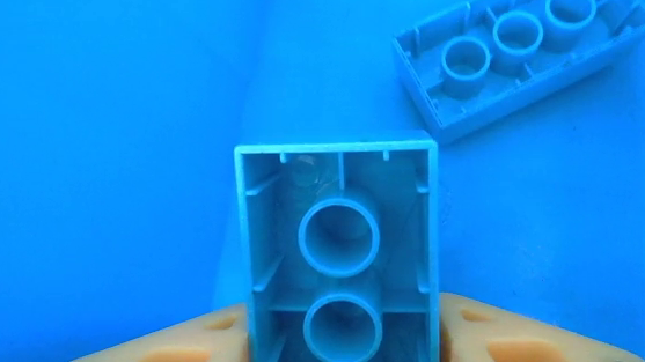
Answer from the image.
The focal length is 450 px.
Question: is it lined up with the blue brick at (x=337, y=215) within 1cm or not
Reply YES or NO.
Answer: NO

